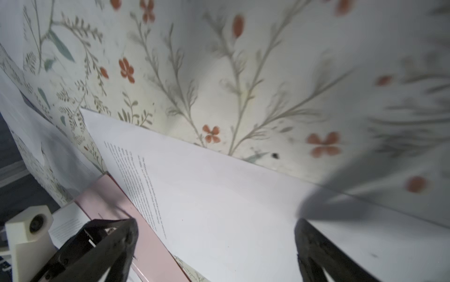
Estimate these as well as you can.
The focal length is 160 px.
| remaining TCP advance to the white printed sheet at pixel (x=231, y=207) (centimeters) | 2.9 |
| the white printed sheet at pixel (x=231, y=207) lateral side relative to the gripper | right |
